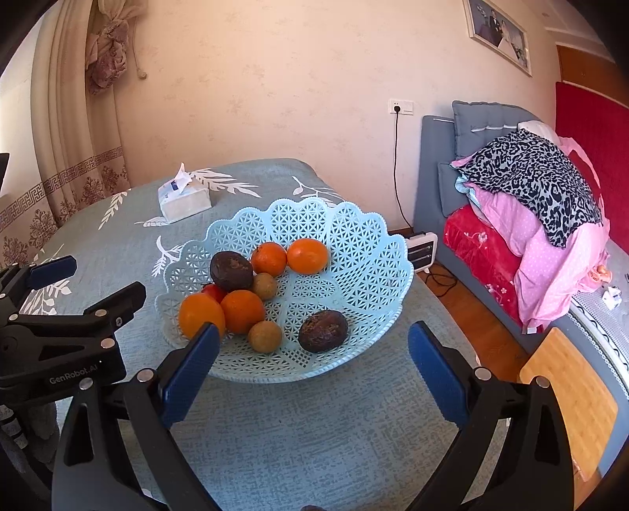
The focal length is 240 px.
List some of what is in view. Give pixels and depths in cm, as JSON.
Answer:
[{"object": "grey-blue leaf-print cloth", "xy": [315, 432], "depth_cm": 12.8}, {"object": "light blue lattice basket", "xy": [354, 236], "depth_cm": 24.9}, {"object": "tissue box", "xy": [184, 199], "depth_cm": 37.8}, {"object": "small heater", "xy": [422, 252], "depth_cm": 128.0}]

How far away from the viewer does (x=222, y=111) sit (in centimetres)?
95.8

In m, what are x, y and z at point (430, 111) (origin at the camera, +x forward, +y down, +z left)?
(1.205, -0.941, -0.763)

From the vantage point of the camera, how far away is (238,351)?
0.570ft

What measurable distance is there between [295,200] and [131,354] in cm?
34.2

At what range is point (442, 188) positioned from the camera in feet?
4.07

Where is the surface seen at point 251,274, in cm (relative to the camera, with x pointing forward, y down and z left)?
(21.1, 1.5, 5.4)

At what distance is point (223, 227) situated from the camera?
10.32 inches

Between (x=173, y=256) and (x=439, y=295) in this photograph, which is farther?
(x=439, y=295)

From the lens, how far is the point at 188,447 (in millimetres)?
113

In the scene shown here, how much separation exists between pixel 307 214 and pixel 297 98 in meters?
1.06

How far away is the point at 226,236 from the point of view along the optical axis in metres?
0.26

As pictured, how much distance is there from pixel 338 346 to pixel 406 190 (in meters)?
1.53

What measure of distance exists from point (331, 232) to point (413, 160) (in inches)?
55.41

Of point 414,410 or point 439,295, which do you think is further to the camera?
point 439,295

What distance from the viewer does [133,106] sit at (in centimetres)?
77.4

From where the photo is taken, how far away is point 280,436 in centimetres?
12.7

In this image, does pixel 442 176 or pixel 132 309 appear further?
pixel 442 176
